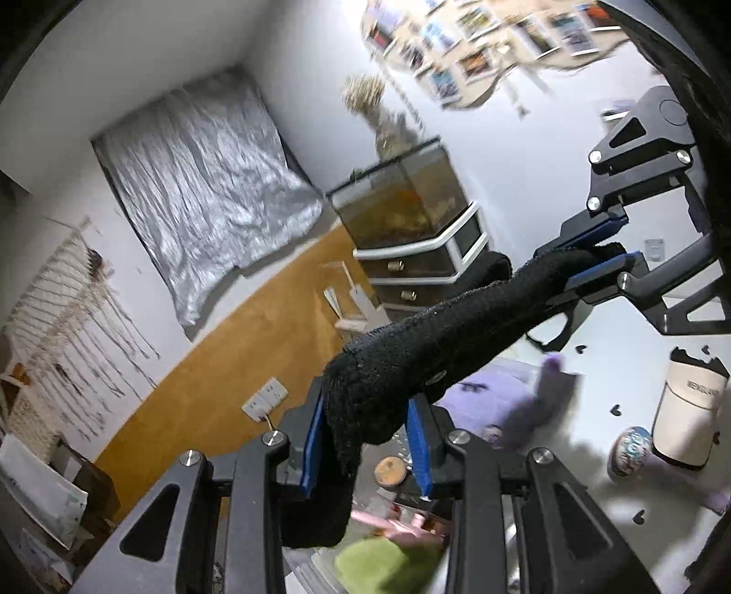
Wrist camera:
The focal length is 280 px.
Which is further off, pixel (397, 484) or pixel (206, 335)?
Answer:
pixel (206, 335)
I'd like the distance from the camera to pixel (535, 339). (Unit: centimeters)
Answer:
54.9
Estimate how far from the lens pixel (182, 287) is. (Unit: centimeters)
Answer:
76.9
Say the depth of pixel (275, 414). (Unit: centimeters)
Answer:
95.3
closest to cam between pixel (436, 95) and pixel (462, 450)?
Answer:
pixel (462, 450)
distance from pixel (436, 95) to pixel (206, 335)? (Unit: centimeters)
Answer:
96.2
